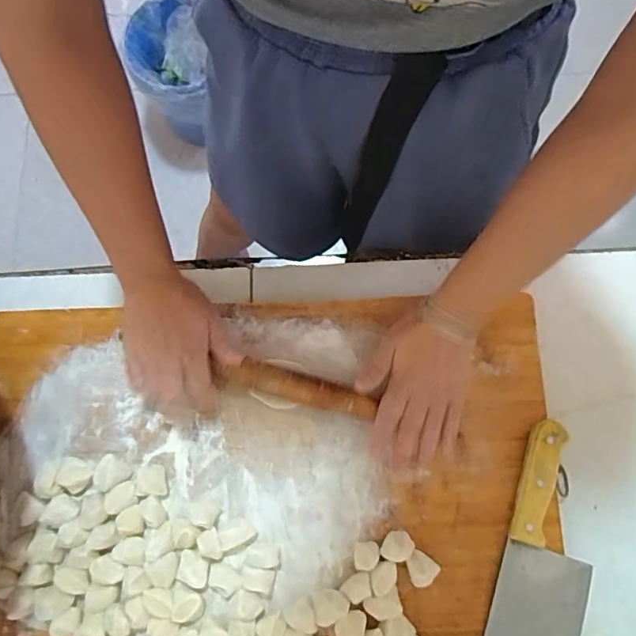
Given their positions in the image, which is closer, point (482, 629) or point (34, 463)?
point (482, 629)

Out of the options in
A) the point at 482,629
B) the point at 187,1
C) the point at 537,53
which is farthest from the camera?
the point at 187,1

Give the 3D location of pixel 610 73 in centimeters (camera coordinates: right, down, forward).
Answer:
(18.5, -15.5, 31.8)

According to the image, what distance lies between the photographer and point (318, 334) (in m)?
0.514

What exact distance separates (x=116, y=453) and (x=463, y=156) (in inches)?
17.02

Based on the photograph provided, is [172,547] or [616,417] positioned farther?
[616,417]

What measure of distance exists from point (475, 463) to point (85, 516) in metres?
0.371

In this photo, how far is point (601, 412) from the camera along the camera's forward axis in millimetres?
520

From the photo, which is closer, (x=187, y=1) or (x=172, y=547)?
(x=172, y=547)

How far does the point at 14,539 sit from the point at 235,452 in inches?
8.85

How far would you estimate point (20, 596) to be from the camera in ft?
1.498

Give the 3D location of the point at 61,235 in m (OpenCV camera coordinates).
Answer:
(-0.726, -0.233, 1.423)

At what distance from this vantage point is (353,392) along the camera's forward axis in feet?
1.535

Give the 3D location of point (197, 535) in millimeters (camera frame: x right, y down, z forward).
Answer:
(-111, 201, 461)

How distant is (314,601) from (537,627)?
0.656 feet

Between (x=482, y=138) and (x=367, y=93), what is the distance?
11.4 centimetres

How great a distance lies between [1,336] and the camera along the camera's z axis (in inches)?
20.63

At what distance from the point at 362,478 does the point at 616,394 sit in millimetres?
285

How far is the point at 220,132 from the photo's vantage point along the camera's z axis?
570 millimetres

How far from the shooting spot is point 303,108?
0.423 meters

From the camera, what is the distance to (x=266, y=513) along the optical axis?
0.475 meters

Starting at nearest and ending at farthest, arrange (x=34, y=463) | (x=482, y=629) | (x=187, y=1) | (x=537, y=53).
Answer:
(x=537, y=53) → (x=482, y=629) → (x=34, y=463) → (x=187, y=1)

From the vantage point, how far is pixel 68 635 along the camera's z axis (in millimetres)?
450
